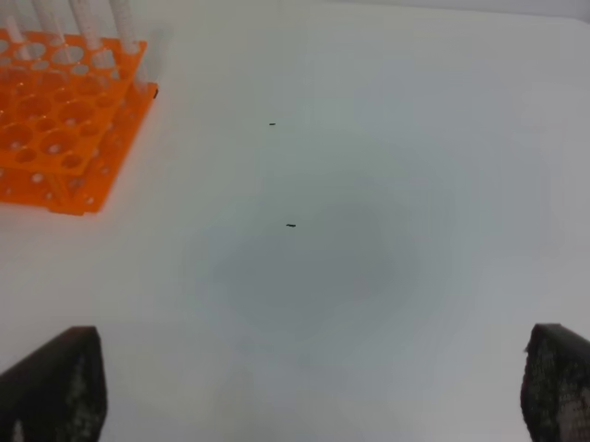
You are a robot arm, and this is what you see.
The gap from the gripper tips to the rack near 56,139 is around 40.1 cm.
